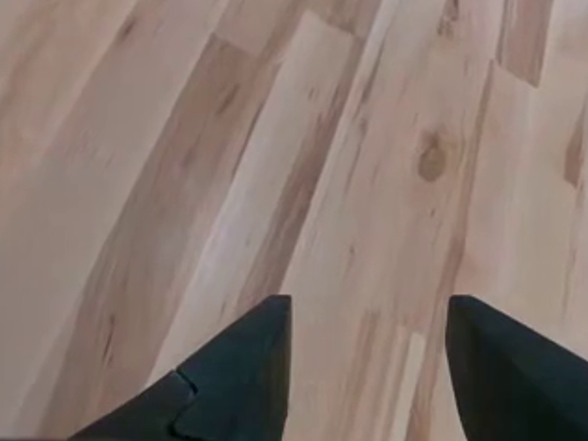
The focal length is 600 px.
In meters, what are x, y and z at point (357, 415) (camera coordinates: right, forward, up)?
(0.032, 0.302, -0.099)

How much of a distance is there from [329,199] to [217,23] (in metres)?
0.122

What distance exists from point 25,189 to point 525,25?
1.204 ft

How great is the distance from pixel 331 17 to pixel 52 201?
20.5 cm

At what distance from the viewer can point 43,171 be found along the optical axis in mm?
290

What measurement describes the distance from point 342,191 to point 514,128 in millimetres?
147

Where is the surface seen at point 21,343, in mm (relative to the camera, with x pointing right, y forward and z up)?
(-117, 263, -53)

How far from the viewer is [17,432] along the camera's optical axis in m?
0.252

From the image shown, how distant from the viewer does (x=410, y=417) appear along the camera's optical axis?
0.312 meters

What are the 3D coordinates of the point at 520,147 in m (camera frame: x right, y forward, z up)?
(0.155, 0.402, 0.050)

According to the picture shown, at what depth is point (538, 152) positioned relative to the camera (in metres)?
0.407

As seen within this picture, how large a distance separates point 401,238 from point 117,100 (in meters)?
0.172

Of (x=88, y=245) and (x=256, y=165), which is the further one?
(x=256, y=165)

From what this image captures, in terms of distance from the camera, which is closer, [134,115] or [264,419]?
[264,419]

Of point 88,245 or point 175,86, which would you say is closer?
point 88,245

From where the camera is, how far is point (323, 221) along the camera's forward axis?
13.07 inches

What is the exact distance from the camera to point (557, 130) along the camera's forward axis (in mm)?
420

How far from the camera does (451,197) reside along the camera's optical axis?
0.368 meters

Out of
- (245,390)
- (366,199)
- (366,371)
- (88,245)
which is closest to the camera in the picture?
(245,390)

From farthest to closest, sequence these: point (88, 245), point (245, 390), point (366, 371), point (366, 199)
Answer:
point (366, 199), point (366, 371), point (88, 245), point (245, 390)

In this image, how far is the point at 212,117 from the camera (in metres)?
0.329

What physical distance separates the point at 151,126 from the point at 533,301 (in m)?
0.247

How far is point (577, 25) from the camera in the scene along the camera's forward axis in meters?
0.468
